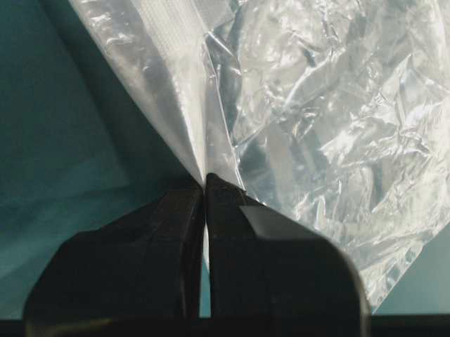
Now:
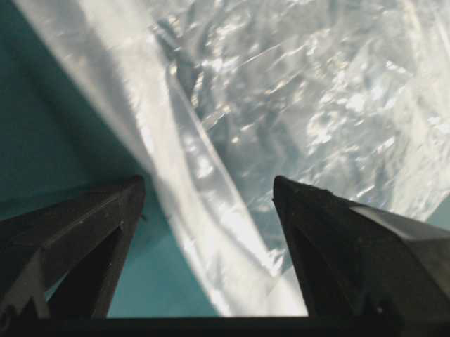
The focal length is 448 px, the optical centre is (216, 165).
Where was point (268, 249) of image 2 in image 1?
hidden
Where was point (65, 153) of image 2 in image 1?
[97, 134]
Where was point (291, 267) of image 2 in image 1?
hidden
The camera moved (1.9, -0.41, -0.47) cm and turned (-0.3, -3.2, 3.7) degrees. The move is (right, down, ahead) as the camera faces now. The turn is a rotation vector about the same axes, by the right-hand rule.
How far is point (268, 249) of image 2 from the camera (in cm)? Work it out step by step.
Match in image 1: hidden, so can't triangulate
Depth ≈ 19.5 cm
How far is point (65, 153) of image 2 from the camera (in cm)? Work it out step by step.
Match in image 1: (97, 134)
Lens distortion: small
With the camera's turn undone = (97, 134) rotated by (0.3, 3.2, -3.7) degrees = (122, 139)
Shift in x = 122 − 65 = 57 px
Pixels from centre = 122 − 216 = -94 px
Depth = (focal length × move right − pixels from centre × move ahead) / shift = (448 × 1.9 − (-94) × (-0.47)) / 57 = (851.2 − 44.18) / 57 = 807.02 / 57 = 14.2 cm
